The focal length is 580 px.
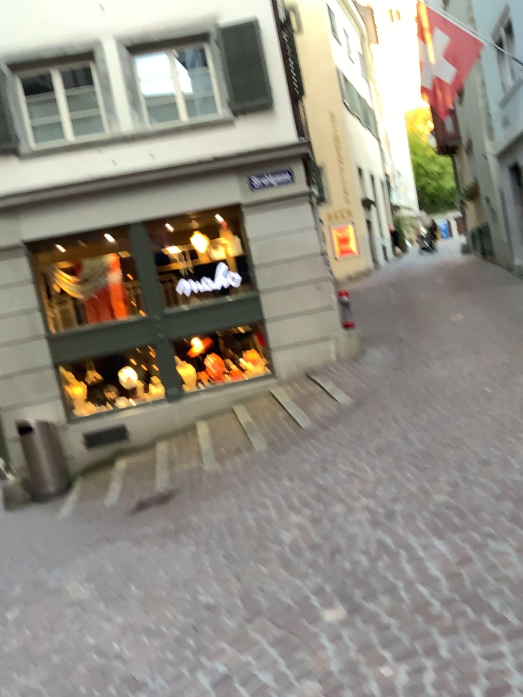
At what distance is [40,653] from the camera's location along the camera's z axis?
3.42m

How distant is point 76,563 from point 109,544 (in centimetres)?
32

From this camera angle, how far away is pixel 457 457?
175 inches

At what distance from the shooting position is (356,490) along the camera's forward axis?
444 centimetres

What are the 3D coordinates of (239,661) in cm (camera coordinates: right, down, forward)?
(-9, 146, 266)

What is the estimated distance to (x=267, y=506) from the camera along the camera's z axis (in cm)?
478

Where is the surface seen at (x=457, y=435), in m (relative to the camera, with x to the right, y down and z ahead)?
(1.67, 0.80, 4.93)

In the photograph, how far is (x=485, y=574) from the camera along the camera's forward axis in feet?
9.03

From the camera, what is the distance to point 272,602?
3.13 metres

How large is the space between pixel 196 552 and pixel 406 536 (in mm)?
1609

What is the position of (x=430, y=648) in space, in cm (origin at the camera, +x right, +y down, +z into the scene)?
(68, 124, 235)

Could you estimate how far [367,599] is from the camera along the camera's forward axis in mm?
2861

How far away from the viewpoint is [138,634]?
10.6ft

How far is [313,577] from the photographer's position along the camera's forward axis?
10.8ft
